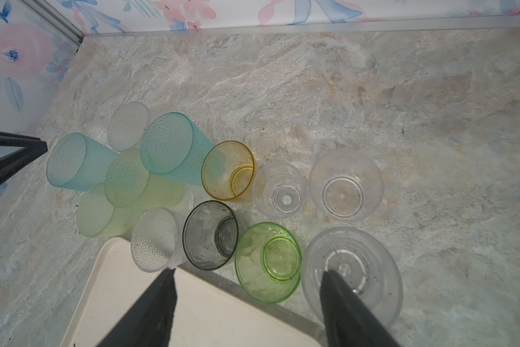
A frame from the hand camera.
gripper tip distance to the bright green tumbler at pixel (x=268, y=262) - 25.1 centimeters
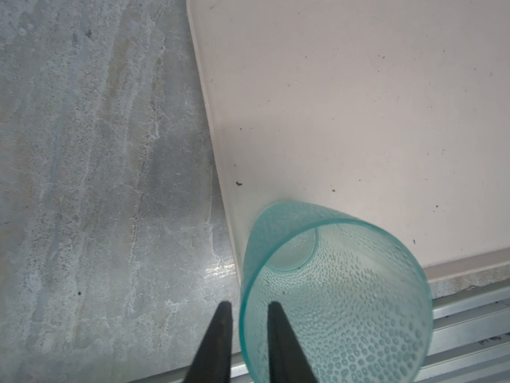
gripper tip distance to the tray at pixel (x=403, y=97) - 20.7 centimeters
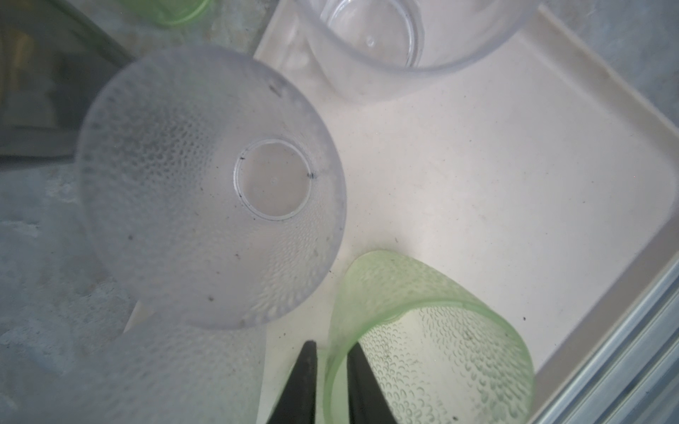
gripper tip distance to the tray at pixel (x=477, y=184) - 12.5 centimeters
